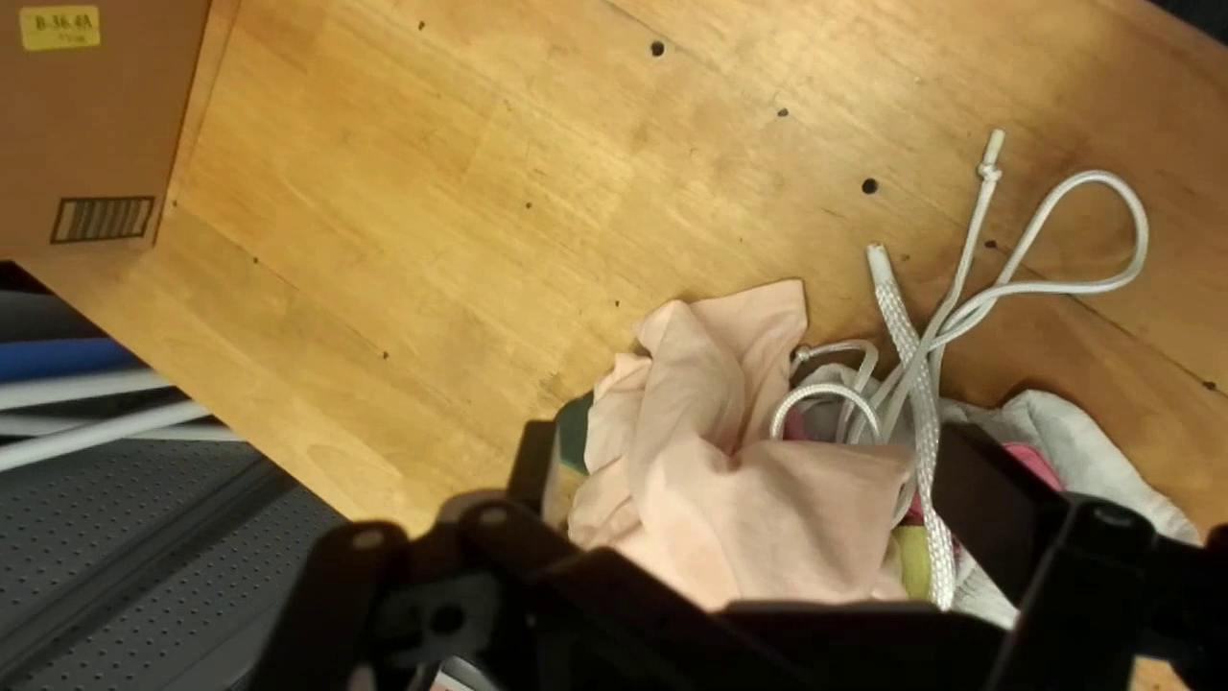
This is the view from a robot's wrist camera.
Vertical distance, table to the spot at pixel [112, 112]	64 mm
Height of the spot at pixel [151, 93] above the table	37 mm
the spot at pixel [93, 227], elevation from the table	54 mm
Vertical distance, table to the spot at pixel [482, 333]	0 mm
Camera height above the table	470 mm
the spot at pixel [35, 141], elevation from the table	113 mm
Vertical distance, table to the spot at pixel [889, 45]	0 mm
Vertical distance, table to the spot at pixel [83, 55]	95 mm
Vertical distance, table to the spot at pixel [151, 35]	50 mm
